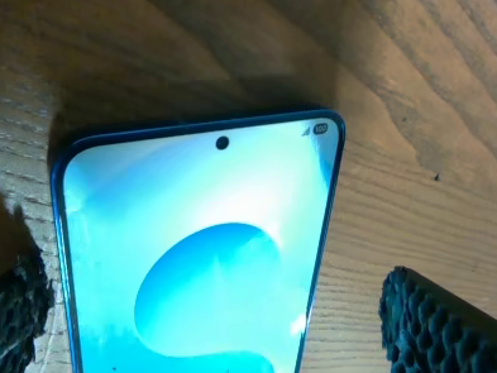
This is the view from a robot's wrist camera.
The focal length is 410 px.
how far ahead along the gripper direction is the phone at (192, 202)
11 millimeters.
